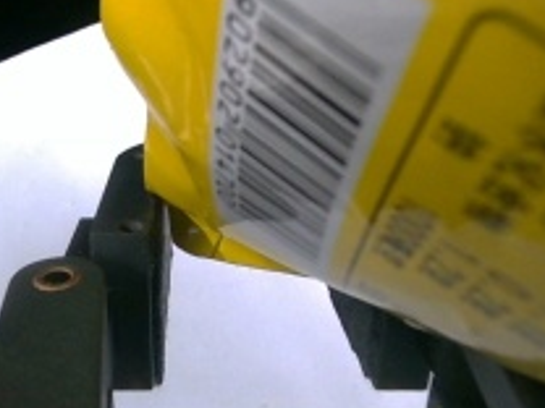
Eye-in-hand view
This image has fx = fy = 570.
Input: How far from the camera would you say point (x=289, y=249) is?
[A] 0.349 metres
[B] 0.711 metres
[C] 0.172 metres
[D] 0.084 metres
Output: [D]
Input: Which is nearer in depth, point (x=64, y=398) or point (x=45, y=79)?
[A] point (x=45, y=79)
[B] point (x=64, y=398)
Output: [B]
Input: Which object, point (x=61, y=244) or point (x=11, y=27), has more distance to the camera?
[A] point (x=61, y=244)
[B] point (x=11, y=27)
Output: [B]
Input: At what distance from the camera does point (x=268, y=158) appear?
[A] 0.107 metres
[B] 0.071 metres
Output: [B]
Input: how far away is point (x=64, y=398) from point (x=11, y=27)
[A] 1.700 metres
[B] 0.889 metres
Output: [B]
